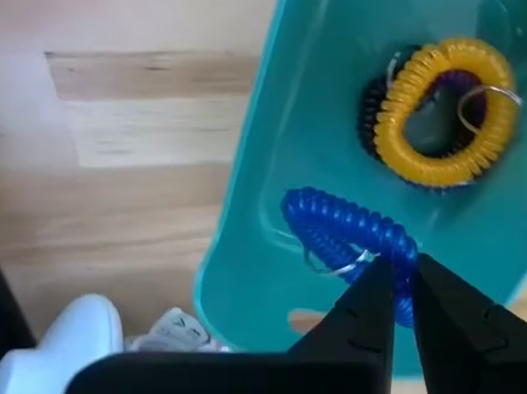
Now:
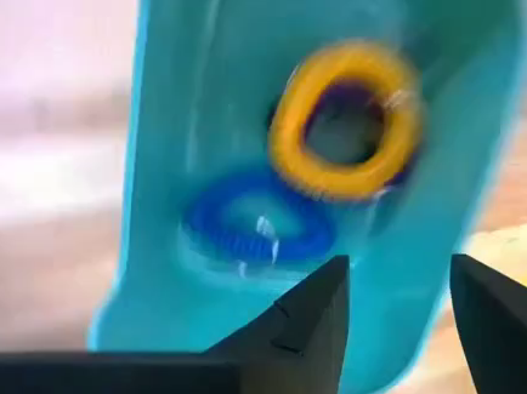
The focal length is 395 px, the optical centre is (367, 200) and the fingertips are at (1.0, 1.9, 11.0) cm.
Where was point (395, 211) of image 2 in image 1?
[470, 201]
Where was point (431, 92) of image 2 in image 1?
[522, 90]
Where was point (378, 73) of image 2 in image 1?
[482, 67]
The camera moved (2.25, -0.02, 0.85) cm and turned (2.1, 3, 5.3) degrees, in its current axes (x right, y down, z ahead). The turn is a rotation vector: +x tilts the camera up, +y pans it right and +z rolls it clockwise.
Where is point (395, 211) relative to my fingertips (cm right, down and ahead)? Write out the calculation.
In image 1: (470, 201)
Lens distortion: small
Without the rotation = (470, 201) rotated by (-2.1, -3, -5.3) degrees = (449, 207)
Shift in x = 449 - 395 = 54 px
Pixels from centre = 449 - 367 = 82 px
Depth = (focal length * move right - pixels from centre * move ahead) / shift = (395 * 2.25 - 82 * 0.85) / 54 = (888.75 - 69.7) / 54 = 819.05 / 54 = 15.2 cm
Right of the camera = (x - centre x) * depth / focal length = (395 - 367) * 15.2 / 395 = 1.1 cm
Down from the camera = (y - centre y) * depth / focal length = (211 - 200) * 15.2 / 395 = 0.4 cm
Offset = (right, down, depth) - fingertips = (1.1, 0.4, 15.2) - (1.0, 1.9, 11.0) = (0.1, -1.5, 4.2) cm
If I closed now, would that point be between the fingertips? no
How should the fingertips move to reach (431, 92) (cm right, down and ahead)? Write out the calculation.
In image 1: (522, 90)
Lens distortion: small
Without the rotation = (522, 90) rotated by (-2.1, -3, -5.3) degrees = (487, 95)
Shift in x = 487 - 431 = 56 px
Pixels from centre = 487 - 367 = 120 px
Depth = (focal length * move right - pixels from centre * move ahead) / shift = (395 * 2.25 - 120 * 0.85) / 56 = (888.75 - 102) / 56 = 786.75 / 56 = 14.0 cm
Right of the camera = (x - centre x) * depth / focal length = (431 - 367) * 14.0 / 395 = 2.3 cm
Down from the camera = (y - centre y) * depth / focal length = (92 - 200) * 14.0 / 395 = -3.8 cm
Offset = (right, down, depth) - fingertips = (2.3, -3.8, 14.0) - (1.0, 1.9, 11.0) = (1.3, -5.7, 3.0) cm
If I closed now, would that point be between the fingertips? no
